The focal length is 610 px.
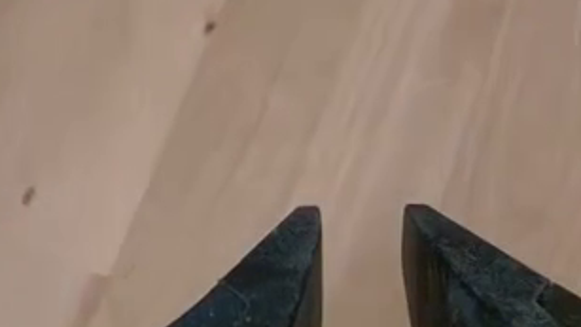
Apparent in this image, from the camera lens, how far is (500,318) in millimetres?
66

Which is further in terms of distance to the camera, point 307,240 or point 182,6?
point 182,6

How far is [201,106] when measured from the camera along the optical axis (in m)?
0.21

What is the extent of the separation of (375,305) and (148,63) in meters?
0.11

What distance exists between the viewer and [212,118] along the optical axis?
0.20 metres

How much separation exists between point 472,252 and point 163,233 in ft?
0.43

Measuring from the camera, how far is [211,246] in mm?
197

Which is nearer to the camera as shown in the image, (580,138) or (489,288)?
(489,288)

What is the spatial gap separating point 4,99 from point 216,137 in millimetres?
76

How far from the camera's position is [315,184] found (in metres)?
0.20

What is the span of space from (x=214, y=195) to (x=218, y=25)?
2.34 inches

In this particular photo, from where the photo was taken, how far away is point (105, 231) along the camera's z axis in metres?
0.20

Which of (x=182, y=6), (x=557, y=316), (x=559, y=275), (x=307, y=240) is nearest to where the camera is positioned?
(x=557, y=316)

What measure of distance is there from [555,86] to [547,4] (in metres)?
0.03

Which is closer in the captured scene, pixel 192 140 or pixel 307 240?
pixel 307 240

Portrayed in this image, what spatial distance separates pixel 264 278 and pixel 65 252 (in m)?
0.14

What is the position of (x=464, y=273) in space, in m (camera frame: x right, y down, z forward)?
(0.022, 0.014, 0.078)

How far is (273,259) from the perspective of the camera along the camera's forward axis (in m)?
0.08

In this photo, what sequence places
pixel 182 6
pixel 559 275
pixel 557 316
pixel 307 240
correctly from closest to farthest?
pixel 557 316 → pixel 307 240 → pixel 559 275 → pixel 182 6

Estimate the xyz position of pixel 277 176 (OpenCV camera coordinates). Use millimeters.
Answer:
(-4, 4, 200)

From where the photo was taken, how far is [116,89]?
0.21 meters

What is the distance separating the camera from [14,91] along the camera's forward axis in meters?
0.21

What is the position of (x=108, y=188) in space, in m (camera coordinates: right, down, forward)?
(-0.060, 0.008, 0.203)
